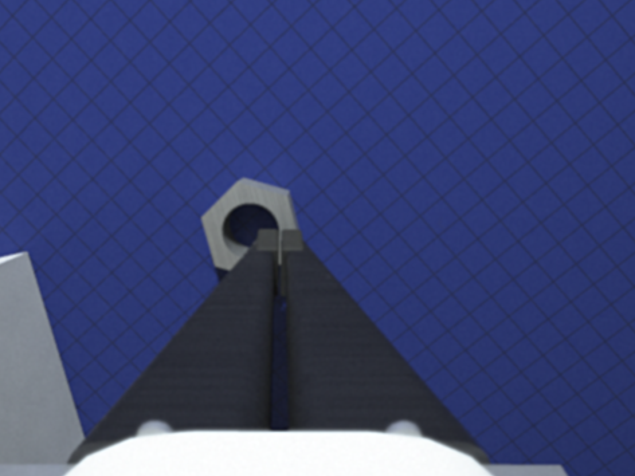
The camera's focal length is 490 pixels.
Q: Roughly how far is the nut at 242,193 from the spot at 384,12 in the actual scene? (in cm) Roughly is fine. Write numbers in words.
A: Eight centimetres
Q: For the log: distance between the spot at 506,220 and the spot at 591,298? (in cm) Roughly is fine. Write numbers in words.
A: Five centimetres
Q: Work out how far the spot at 336,239 is from the spot at 520,91. (in cm) Roughly is fine. Write numbers in words.
A: Nine centimetres
Q: is the spot at 267,63 closer than 30 centimetres to the camera
Return a boolean.
A: True
Q: Please report the distance between the lens and the nut at 242,193. (in cm) Roughly is fine. Write numbers in words.
A: Seventeen centimetres
Q: Please report the distance between the lens and the spot at 520,91. (in cm) Roughly is fine. Write numbers in words.
A: Eighteen centimetres
Q: distance from the spot at 573,114 to the spot at 267,63? (in cm) Roughly is fine. Write numbers in words.
A: Eleven centimetres
Q: Where along the depth axis is the spot at 591,298, counting from the camera? (in cm) Roughly is fine. Write numbers in words.
A: Twenty centimetres
